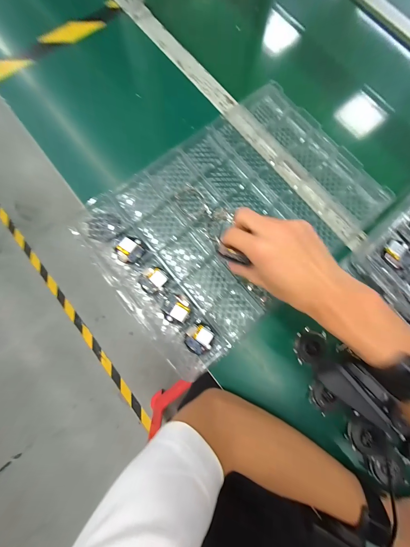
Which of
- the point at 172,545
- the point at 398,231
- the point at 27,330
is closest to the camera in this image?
the point at 172,545

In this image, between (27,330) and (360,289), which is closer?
(360,289)

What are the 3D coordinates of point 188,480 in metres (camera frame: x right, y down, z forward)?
(-0.014, 0.177, 0.176)

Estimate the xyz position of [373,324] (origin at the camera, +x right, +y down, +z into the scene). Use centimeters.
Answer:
(14.7, 4.4, 18.0)

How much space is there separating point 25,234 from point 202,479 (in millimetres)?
1487

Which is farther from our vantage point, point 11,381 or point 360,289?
point 11,381

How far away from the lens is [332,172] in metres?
0.363

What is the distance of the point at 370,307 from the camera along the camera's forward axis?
0.606 ft

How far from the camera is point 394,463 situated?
278 millimetres

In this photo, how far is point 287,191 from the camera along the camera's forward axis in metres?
0.353

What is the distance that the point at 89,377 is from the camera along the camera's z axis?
102.5 centimetres

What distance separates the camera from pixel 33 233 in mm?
1223

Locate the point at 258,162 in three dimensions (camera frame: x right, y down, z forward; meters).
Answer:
(0.094, -0.196, 0.366)

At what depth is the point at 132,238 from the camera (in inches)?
12.58

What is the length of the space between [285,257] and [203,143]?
29.7 cm

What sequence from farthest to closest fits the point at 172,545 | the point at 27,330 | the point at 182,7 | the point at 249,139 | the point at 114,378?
1. the point at 27,330
2. the point at 114,378
3. the point at 182,7
4. the point at 249,139
5. the point at 172,545

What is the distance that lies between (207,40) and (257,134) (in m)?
0.628

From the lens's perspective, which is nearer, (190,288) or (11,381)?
(190,288)

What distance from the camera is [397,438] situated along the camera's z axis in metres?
0.287

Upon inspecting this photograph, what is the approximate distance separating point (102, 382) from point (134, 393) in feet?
0.699

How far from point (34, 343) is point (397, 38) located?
74.12 inches

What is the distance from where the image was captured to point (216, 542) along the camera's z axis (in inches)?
14.00

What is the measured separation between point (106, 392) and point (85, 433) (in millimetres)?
181
